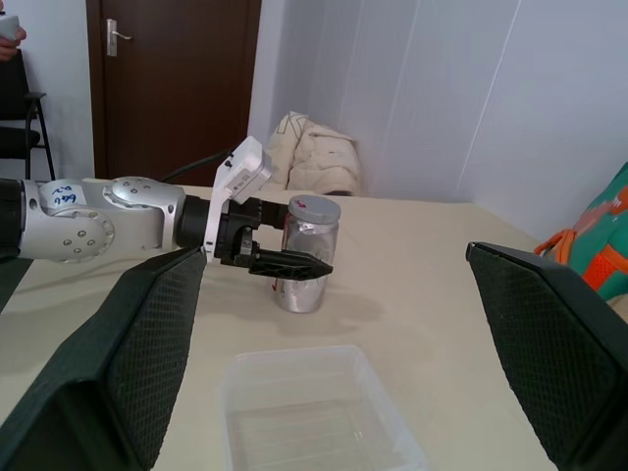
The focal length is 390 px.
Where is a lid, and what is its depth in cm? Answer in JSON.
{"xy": [317, 210], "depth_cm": 35.3}
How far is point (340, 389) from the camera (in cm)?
29.8
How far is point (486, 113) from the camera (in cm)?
86.5
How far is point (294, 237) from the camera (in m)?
0.35
